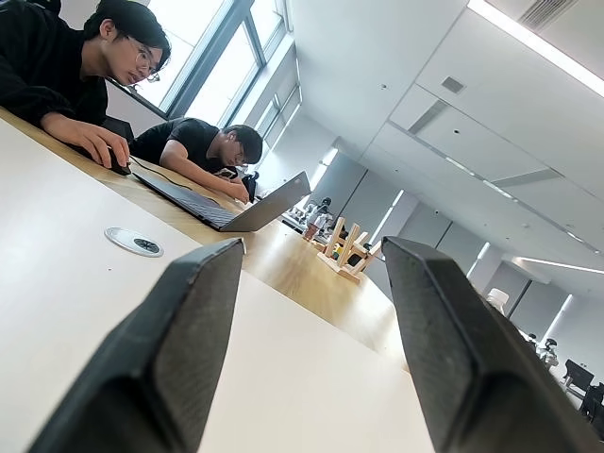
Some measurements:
**Question:** Is the surface at x=83, y=177 nearer the camera than the surface at x=55, y=119, or is it the reverse? Return JSON.
**Answer:** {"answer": "surface at x=83, y=177"}

**Question:** how far is the surface at x=83, y=177 from the surface at x=446, y=302 in real life
Measure in inches. Return JSON.
**Answer:** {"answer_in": 21.4}

**Question:** Please tell me the depth of the surface at x=145, y=421 as seen from the camera. Measure in inches. Return JSON.
**Answer:** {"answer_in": 2.1}

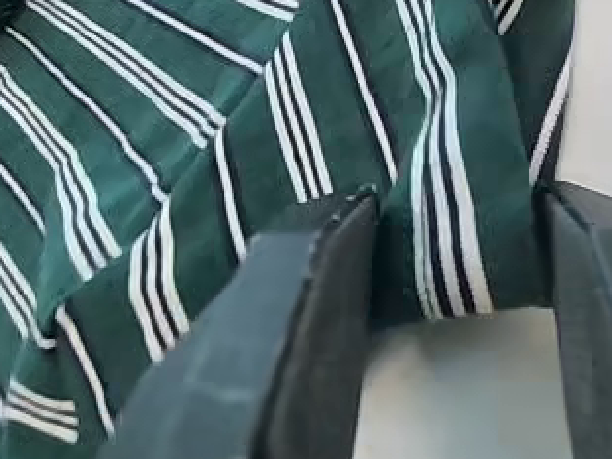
**Question:** Is the surface at x=93, y=381 nearer the camera than the surface at x=573, y=168, or is it the reverse? Return JSON.
**Answer:** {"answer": "surface at x=573, y=168"}

**Question:** how far is the surface at x=339, y=160 from the surface at x=573, y=168 in real life
Measure in inches. Return JSON.
**Answer:** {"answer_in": 2.0}

**Question:** Please tell me the depth of the surface at x=71, y=121 as seen from the camera. Measure in inches. Return JSON.
**Answer:** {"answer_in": 9.5}

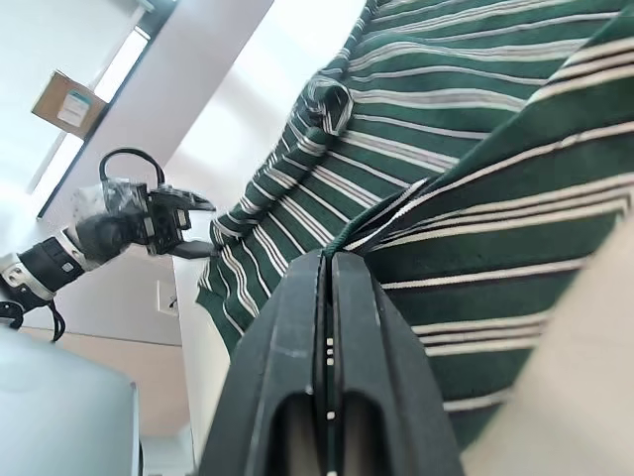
**Question:** Is the surface at x=584, y=198 nearer the camera than the surface at x=306, y=107, or is it the reverse? Return JSON.
**Answer:** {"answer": "surface at x=584, y=198"}

**Question:** how far is the surface at x=454, y=406 from the surface at x=306, y=107 in real life
Measure in inches. Return JSON.
**Answer:** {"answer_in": 11.0}

**Question:** Please tell me the depth of the surface at x=257, y=243 as seen from the camera. Measure in inches. Return JSON.
**Answer:** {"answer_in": 11.4}

